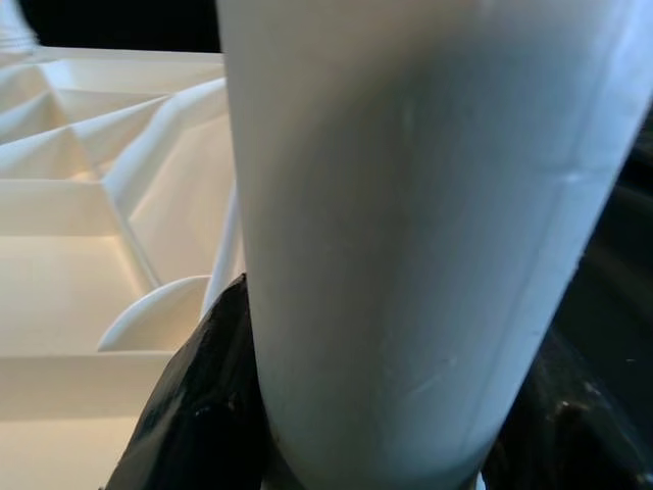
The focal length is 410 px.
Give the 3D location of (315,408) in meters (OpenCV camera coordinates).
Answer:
(-0.002, 0.022, 0.054)

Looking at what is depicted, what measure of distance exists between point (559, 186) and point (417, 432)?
0.115 ft

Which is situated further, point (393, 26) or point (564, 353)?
point (564, 353)

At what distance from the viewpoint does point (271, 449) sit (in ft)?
0.207

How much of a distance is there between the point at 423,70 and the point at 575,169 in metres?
0.023

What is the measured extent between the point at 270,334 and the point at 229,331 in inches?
0.47

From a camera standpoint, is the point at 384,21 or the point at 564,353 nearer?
the point at 384,21

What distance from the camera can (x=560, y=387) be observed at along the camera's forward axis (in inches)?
2.20

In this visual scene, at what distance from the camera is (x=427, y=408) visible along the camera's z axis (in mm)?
52

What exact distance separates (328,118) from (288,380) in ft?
0.111

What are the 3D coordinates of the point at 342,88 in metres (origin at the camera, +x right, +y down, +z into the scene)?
(0.001, -0.016, 0.043)

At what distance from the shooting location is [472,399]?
5.3 cm

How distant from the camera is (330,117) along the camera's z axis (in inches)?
1.75

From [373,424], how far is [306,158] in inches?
1.34

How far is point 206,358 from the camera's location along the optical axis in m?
0.061

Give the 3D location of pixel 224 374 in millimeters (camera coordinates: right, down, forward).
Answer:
(-15, 19, 59)

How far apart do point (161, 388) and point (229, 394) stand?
0.037ft

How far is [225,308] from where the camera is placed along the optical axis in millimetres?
68

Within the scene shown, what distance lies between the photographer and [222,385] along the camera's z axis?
57 millimetres

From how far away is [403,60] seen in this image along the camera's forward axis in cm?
4.1
